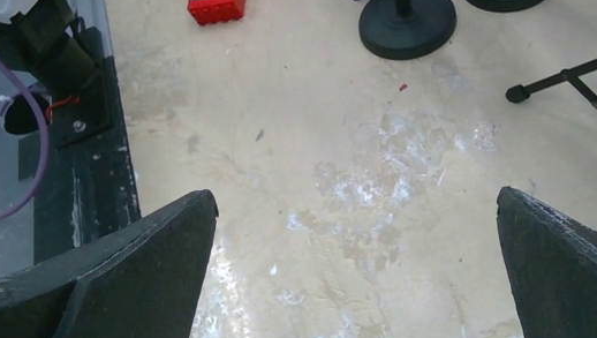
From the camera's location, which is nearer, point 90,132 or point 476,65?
point 476,65

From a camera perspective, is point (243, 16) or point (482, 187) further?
point (243, 16)

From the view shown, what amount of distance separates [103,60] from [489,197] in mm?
516

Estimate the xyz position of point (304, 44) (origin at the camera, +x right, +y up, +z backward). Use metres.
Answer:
(0.008, 0.146, -0.585)

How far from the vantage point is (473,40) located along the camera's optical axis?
51.0cm

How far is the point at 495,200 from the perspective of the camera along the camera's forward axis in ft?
1.359

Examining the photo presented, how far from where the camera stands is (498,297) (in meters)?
0.374

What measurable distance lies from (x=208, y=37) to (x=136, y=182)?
0.212 meters

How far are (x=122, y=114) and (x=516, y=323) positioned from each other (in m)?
0.482

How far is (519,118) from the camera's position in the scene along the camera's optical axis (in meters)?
0.445

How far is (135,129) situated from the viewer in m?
0.597

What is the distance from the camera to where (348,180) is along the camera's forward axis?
471mm

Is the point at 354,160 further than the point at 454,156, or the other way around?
the point at 354,160

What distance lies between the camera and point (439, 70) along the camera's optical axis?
0.504m

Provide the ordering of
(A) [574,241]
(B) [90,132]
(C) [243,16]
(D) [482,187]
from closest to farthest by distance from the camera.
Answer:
(A) [574,241] → (D) [482,187] → (B) [90,132] → (C) [243,16]

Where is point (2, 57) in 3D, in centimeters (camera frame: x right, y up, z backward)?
(-31.3, 12.0, -56.2)

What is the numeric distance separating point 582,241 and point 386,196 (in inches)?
14.09

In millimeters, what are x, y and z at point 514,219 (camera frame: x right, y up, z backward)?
(56, -13, -126)

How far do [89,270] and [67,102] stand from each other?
60.3 cm

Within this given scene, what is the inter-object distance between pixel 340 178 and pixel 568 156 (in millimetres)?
206

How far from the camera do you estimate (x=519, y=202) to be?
122mm

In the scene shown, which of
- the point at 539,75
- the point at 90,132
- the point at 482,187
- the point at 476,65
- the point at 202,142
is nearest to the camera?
the point at 482,187

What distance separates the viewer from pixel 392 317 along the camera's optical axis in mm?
393
